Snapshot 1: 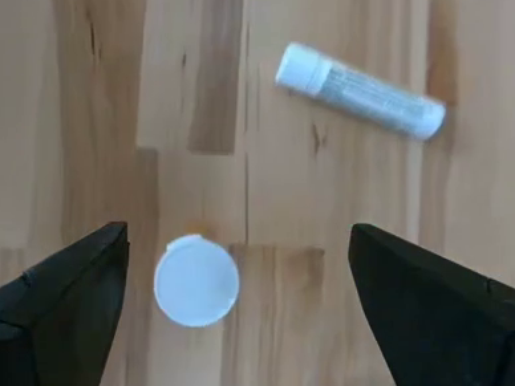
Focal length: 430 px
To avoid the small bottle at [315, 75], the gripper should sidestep left.
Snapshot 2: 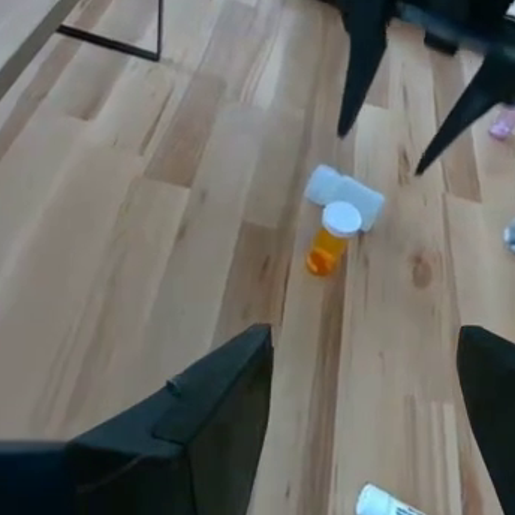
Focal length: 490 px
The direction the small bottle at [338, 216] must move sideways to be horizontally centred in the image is left.
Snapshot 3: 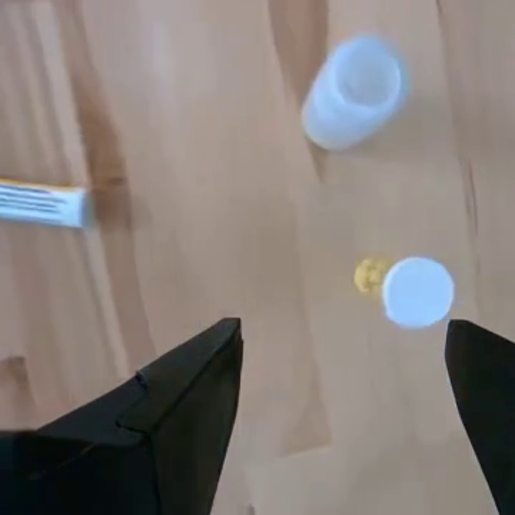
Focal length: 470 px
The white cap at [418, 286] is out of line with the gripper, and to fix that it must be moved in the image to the left.
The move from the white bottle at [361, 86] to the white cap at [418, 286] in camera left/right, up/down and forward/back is 22 millimetres right, 71 millimetres down and 8 millimetres forward.
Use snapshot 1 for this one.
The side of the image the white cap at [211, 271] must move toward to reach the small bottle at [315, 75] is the right.
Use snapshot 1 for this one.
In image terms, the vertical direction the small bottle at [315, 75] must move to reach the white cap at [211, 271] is down.
